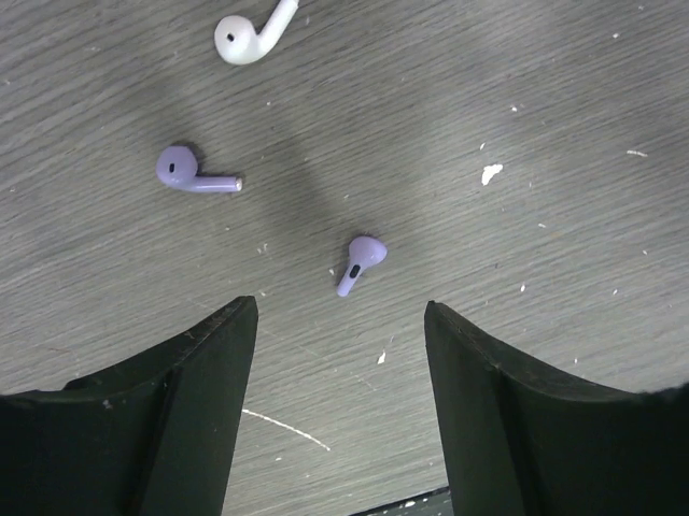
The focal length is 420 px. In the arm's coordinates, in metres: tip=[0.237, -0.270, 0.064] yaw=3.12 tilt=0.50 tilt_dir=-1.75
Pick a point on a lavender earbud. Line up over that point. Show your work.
Lavender earbud: pixel (178, 166)
Where the gripper would land: (330, 256)
Error right in the picture ~ -0.059 m
Error up in the picture ~ 0.044 m
Picture right, in the arm's axes = (cos(yaw), sin(yaw)) = (cos(3.12), sin(3.12)) = (-1.000, 0.022)
Picture up, in the arm's axes = (-sin(yaw), cos(yaw)) = (-0.022, -1.000)
Move = error right * picture right + error up * picture up = -0.059 * (-1.000, 0.022) + 0.044 * (-0.022, -1.000) = (0.058, -0.045) m
Goal = tip + move = (0.237, -0.270) + (0.058, -0.045) = (0.295, -0.315) m
Distance to move = sqrt(0.058**2 + (-0.045)**2) = 0.073 m
Lined up already (within 0.02 m)? 0.073 >= 0.02, so no
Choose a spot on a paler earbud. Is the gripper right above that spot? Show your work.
Paler earbud: pixel (240, 45)
Where the gripper would land: (330, 256)
Error right in the picture ~ -0.032 m
Error up in the picture ~ 0.086 m
Picture right, in the arm's axes = (cos(yaw), sin(yaw)) = (cos(3.12), sin(3.12)) = (-1.000, 0.022)
Picture up, in the arm's axes = (-sin(yaw), cos(yaw)) = (-0.022, -1.000)
Move = error right * picture right + error up * picture up = -0.032 * (-1.000, 0.022) + 0.086 * (-0.022, -1.000) = (0.030, -0.087) m
Goal = tip + move = (0.237, -0.270) + (0.030, -0.087) = (0.267, -0.357) m
Distance to move = sqrt(0.030**2 + (-0.087)**2) = 0.092 m
Lined up (within 0.02 m)? 0.092 >= 0.02, so no
